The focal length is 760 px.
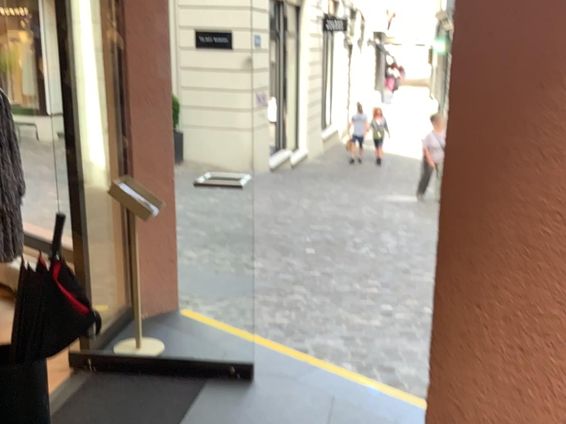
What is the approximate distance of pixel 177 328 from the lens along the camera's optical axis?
3.98 m

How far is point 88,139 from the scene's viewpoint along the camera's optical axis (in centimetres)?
429

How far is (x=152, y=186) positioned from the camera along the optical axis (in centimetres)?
436

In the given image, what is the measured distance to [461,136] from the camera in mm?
2010

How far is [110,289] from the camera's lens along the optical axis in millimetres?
4242

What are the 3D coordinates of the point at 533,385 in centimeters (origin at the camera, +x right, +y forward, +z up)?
(66, 196, -46)

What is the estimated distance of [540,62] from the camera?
1822mm

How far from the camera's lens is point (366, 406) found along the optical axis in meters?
3.23

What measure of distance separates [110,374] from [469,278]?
6.70 ft

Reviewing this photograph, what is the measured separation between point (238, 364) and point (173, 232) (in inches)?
49.6

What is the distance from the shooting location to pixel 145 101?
4242 mm

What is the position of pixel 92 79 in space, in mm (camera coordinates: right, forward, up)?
(-1015, 4177, 702)

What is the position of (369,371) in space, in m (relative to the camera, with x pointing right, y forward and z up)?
(0.44, 3.80, -0.81)

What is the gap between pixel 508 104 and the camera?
6.24ft
